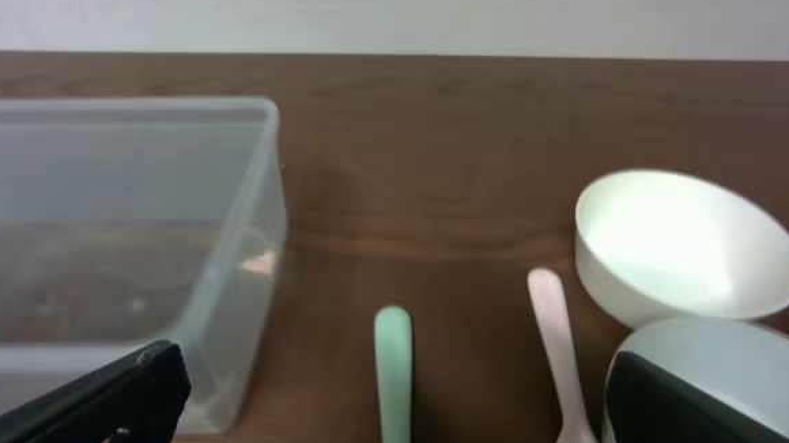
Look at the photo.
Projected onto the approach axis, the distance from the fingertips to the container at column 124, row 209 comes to 0.236 metres.
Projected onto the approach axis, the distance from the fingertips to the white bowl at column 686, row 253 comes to 0.201 metres.
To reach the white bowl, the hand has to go right.
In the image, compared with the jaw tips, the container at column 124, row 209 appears higher.
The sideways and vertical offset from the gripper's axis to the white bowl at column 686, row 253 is 0.207 metres to the right and 0.077 metres down.
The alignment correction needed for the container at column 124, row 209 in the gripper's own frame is 0.205 metres to the left and 0.059 metres down.
